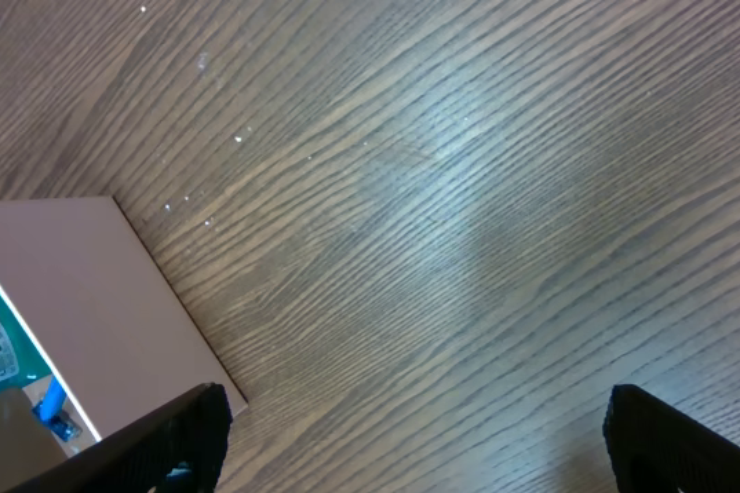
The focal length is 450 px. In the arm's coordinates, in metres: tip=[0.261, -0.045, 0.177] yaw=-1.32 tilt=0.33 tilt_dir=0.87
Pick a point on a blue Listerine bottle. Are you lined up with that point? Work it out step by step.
Blue Listerine bottle: pixel (8, 362)
Where the gripper would land: (471, 255)
Error right in the picture ≈ -0.315 m
Error up in the picture ≈ -0.081 m
Picture right, in the arm's axes = (cos(yaw), sin(yaw)) = (cos(-1.32), sin(-1.32)) = (0.248, -0.969)
Picture up, in the arm's axes = (-sin(yaw), cos(yaw)) = (0.969, 0.248)
Move = error right × picture right + error up × picture up = -0.315 × (0.248, -0.969) + (-0.081) × (0.969, 0.248) = (-0.157, 0.285) m
New position = tip + move = (0.261, -0.045) + (-0.157, 0.285) = (0.104, 0.240) m
Length of the move = √((-0.157)² + 0.285²) = 0.325 m
Lined up (within 0.02 m)? 0.325 ≥ 0.02, so no
